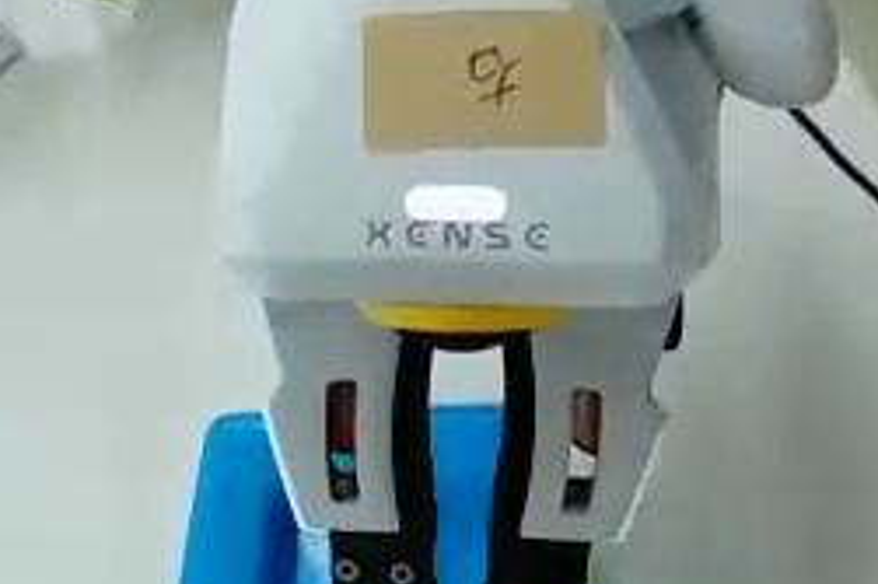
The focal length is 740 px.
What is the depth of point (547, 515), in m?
0.15
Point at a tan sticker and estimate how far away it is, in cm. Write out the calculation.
Location: (449, 78)
Edges: (363, 83), (605, 76)
Size in the image = √((605 − 363)² + (83 − 76)²) = 242 px
Actual size ≈ 2.5 cm
Depth = focal length × actual size ÷ size in the image = 740 × 2.5 ÷ 242 = 7.6 cm
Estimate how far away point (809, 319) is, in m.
0.32
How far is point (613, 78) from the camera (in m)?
0.07
